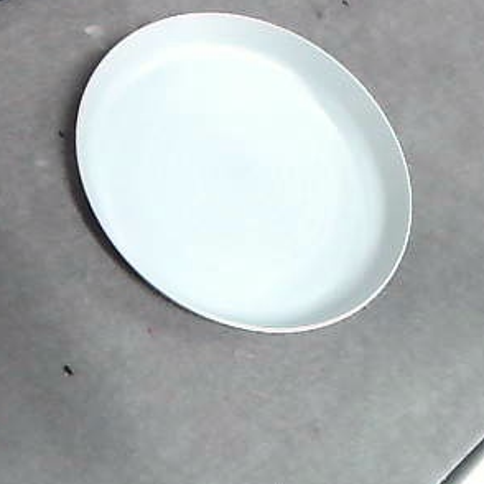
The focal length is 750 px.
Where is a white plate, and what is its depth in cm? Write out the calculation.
Position in the image: (244, 172)
Edges: (116, 45), (370, 300)
Apparent size = √((370 − 116)² + (300 − 45)²) = 360 px
True size ≈ 18.8 cm
Distance from the camera = focal length × true size / apparent size = 750 × 18.8 / 360 = 39.2 cm
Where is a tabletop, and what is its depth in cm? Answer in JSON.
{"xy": [188, 465], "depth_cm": 34.2}
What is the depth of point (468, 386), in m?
0.411
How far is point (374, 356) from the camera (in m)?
0.397
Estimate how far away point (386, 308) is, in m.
0.410
